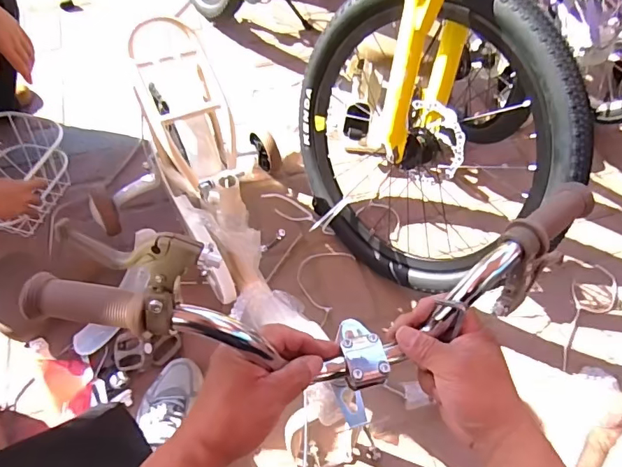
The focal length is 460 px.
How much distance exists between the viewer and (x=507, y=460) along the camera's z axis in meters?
0.35

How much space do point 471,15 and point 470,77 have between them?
0.46 m

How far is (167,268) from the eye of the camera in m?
0.32

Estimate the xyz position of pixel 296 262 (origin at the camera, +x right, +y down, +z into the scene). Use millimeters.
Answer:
(-30, 61, 958)

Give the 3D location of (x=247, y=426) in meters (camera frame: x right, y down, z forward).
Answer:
(-0.049, 0.150, 0.353)

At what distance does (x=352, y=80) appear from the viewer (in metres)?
1.12

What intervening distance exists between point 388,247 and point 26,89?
947 mm

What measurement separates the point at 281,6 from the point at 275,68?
299 mm

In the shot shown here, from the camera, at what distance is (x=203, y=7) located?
130.8cm

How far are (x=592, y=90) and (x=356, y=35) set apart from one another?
0.72 m

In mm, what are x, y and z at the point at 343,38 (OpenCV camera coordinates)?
(57, -344, 804)

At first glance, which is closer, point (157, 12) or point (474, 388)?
point (474, 388)

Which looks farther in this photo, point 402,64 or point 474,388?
point 402,64

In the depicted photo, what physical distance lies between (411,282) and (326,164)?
0.30m

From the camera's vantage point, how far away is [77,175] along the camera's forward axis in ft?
3.92

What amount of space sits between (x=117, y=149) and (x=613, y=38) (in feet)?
4.07

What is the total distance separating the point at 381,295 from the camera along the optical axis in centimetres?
94.2

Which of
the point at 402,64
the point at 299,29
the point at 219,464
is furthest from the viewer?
the point at 299,29

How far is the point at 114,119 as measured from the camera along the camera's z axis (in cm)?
122.7

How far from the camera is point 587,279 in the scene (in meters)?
0.97

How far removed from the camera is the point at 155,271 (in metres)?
0.33

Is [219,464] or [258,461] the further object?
[258,461]

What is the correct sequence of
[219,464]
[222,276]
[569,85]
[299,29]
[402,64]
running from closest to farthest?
[219,464] → [569,85] → [402,64] → [222,276] → [299,29]
